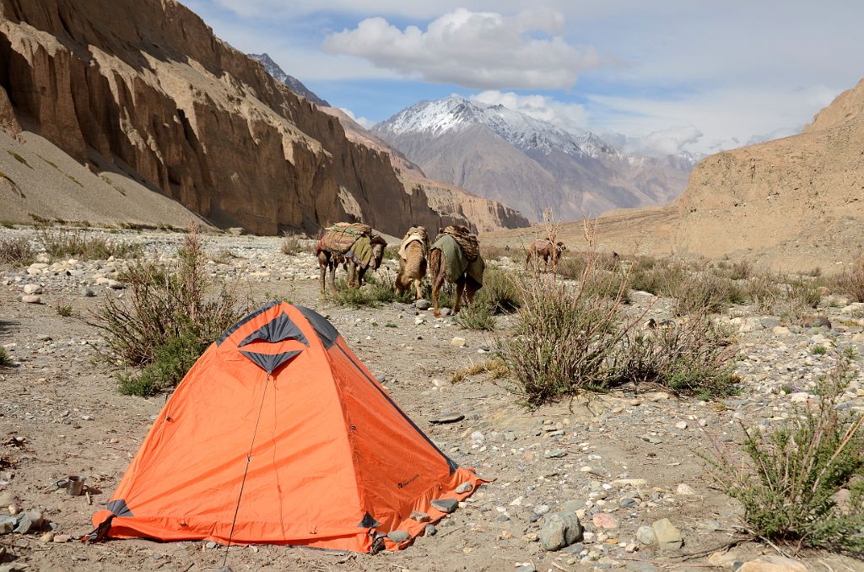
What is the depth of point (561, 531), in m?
3.87
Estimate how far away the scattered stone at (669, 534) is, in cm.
366.0
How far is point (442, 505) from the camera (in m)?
4.66
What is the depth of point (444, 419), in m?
6.37
